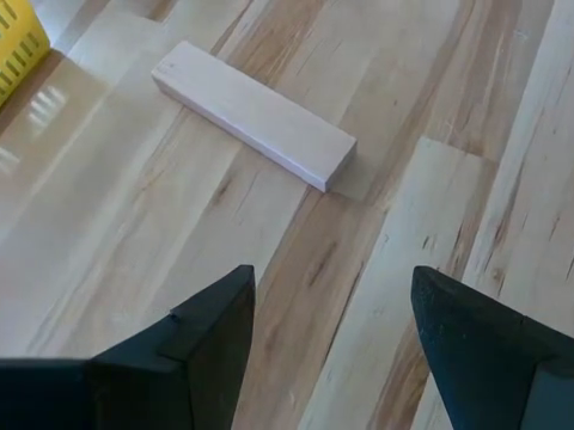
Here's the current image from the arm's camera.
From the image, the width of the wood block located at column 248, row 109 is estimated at 3.2 centimeters.
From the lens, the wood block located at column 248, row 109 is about 20.9 centimeters away.
